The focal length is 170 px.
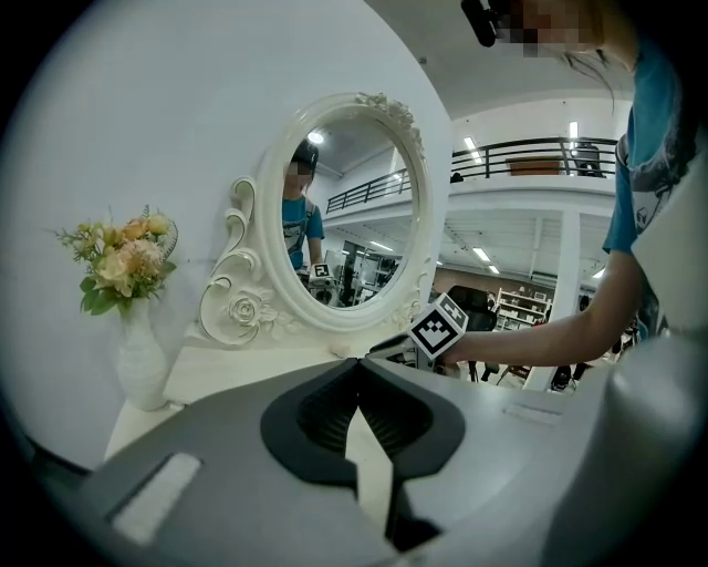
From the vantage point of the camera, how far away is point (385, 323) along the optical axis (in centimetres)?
52.9

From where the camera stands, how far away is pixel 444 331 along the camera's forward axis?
228mm

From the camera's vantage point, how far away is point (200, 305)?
0.23 metres

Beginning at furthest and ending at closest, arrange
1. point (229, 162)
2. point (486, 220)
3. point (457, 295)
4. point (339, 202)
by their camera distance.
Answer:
point (486, 220) → point (457, 295) → point (339, 202) → point (229, 162)

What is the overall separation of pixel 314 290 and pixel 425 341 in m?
0.26

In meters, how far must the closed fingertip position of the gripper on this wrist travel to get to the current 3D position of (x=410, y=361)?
0.21

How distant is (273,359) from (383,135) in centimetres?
66.3

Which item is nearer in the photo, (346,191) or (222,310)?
(222,310)

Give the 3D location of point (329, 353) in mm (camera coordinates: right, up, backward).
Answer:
(-66, -180, -385)

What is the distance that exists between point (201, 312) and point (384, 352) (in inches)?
13.56

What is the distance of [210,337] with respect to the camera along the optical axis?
0.808 ft

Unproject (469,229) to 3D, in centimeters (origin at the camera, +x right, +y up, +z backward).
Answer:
(249.6, 110.8, -319.7)

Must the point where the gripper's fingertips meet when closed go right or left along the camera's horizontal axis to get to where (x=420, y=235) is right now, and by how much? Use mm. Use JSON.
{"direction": "right", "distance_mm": 223}

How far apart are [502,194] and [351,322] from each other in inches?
108.80

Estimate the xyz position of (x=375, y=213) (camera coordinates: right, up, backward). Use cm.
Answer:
(5.7, 19.9, -47.6)

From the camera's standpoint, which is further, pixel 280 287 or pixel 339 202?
pixel 339 202

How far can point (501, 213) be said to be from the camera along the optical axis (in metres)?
1.90

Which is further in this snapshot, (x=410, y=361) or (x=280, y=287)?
(x=280, y=287)

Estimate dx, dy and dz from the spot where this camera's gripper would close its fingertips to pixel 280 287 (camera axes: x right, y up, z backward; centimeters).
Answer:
(-15.5, 3.9, -19.9)

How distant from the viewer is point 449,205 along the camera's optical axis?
8.006 feet

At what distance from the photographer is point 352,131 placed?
1.175 ft

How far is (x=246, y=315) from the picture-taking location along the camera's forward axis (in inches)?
10.59

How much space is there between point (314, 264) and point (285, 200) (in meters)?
0.15

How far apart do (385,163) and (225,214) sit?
45.5cm

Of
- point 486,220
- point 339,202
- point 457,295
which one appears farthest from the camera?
point 486,220

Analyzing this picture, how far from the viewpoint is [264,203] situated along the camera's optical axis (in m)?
0.26

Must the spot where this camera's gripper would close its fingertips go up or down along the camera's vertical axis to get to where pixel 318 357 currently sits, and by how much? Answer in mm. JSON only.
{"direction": "down", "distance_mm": 124}
